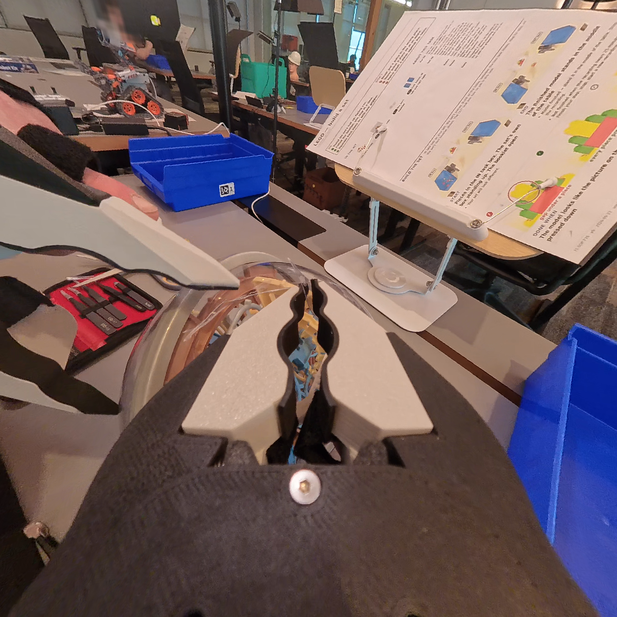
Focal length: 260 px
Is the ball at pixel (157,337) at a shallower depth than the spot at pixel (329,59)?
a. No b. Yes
b. Yes
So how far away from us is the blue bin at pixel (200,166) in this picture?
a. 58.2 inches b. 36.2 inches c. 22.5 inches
c. 22.5 inches
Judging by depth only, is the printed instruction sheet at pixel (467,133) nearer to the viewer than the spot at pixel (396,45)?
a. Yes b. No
a. Yes
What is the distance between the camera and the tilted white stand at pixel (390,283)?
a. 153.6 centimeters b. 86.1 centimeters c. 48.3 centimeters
c. 48.3 centimeters
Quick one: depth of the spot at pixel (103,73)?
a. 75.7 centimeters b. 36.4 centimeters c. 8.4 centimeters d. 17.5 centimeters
a. 75.7 centimeters
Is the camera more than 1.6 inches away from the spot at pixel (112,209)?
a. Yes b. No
a. Yes
